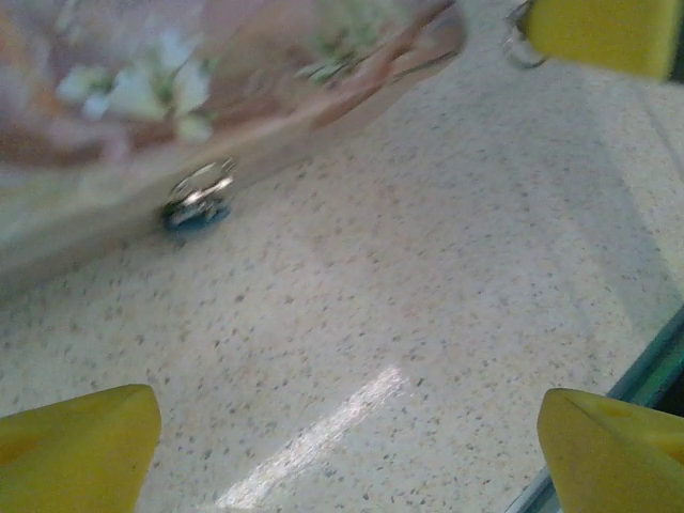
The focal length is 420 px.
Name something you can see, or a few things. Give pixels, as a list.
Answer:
- padlock (198, 198)

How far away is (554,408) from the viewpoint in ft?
0.28

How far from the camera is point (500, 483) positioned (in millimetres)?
246

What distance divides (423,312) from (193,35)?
7.03 inches

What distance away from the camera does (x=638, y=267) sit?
32.6 centimetres

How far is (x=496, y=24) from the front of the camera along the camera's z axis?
29.5cm

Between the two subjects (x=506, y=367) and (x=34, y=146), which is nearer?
(x=34, y=146)

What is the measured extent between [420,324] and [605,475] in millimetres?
167

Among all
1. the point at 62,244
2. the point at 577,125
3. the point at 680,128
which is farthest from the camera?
the point at 680,128

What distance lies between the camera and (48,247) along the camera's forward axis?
121 millimetres

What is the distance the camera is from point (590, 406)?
0.08m

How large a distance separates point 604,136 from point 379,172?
21.3 centimetres

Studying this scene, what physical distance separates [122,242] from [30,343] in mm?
52

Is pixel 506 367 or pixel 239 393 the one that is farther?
pixel 506 367

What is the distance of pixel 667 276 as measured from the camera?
33.9cm

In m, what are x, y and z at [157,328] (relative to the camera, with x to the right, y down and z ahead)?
(-0.081, 0.032, 0.183)

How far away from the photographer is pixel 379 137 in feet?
0.80

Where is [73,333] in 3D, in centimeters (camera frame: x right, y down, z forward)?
(-11.1, 3.2, 17.0)
